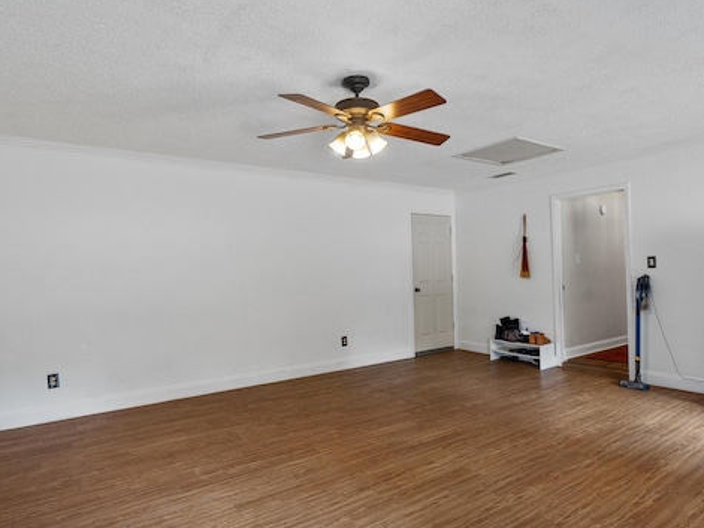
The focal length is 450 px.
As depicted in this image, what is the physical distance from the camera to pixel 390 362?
238 inches

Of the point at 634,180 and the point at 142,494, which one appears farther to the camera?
the point at 634,180

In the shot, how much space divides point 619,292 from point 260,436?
565 cm

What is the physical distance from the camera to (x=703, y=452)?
2889mm

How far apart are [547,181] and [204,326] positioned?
4.42 meters

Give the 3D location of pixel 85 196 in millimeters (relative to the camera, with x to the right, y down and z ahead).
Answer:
(-2444, -622, 4335)

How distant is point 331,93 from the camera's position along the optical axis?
2965 millimetres

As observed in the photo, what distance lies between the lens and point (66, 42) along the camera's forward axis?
2359 millimetres

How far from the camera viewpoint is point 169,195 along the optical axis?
4.72 m

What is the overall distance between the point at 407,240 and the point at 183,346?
3.19 meters

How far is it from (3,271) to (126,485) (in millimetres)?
2317

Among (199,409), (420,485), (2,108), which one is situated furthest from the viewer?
(199,409)

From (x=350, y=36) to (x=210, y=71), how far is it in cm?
91

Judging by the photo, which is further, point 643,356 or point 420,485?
point 643,356

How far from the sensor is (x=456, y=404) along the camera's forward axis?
416 cm

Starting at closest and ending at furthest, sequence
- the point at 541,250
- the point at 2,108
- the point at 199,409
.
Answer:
the point at 2,108 → the point at 199,409 → the point at 541,250

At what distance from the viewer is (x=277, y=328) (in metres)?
5.30

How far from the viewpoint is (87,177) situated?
14.2 ft

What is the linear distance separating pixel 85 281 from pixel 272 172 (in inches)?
85.7

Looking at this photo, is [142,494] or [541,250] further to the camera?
[541,250]

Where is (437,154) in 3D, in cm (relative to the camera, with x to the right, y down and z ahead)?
(88, -112, 456)

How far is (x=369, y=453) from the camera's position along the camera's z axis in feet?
10.4

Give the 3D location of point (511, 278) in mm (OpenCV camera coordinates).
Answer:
(2192, 203, 6025)
